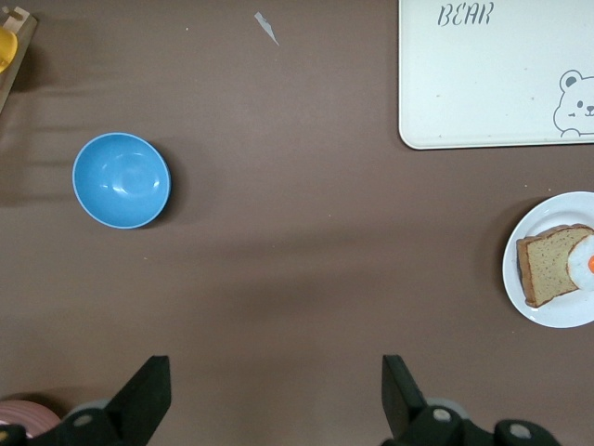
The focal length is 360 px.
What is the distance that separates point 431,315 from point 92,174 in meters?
0.58

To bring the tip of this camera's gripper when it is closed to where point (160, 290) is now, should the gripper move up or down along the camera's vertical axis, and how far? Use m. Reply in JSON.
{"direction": "down", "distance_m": 0.041}

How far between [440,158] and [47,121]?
0.60 metres

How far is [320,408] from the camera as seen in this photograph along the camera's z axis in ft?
2.06

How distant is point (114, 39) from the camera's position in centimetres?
52.2

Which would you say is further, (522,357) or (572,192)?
(522,357)

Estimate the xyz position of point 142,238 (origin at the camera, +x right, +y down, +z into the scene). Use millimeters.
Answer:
(-251, 18, 571)

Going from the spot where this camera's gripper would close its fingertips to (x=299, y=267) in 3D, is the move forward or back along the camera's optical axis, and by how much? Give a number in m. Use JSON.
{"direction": "forward", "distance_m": 0.422}

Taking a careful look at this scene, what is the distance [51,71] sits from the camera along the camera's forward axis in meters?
0.53

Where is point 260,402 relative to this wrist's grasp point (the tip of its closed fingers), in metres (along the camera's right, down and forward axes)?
(-0.059, 0.244, 0.459)

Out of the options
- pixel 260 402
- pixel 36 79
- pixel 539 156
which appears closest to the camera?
pixel 36 79

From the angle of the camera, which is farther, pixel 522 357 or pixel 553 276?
pixel 522 357

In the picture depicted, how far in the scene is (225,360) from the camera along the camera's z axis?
1.996 feet

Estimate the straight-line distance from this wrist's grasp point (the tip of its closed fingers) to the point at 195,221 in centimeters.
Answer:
43.9

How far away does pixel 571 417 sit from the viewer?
64.6 cm

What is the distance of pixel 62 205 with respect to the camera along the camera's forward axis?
22.01 inches

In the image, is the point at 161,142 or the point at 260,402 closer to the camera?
the point at 161,142

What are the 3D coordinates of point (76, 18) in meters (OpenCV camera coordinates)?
(-0.323, -0.302, 0.516)

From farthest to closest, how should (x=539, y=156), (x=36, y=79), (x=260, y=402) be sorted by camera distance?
(x=260, y=402) > (x=539, y=156) > (x=36, y=79)

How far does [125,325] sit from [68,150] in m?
0.29

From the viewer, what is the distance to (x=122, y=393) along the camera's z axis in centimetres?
11.9

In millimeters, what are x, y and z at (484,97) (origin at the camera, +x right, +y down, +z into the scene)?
(286, -201, 551)

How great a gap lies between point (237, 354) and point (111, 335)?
211mm

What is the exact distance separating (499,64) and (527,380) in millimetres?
537

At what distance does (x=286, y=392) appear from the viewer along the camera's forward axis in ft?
2.04

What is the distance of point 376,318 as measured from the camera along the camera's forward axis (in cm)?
60.4

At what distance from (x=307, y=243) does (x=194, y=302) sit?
0.688 ft
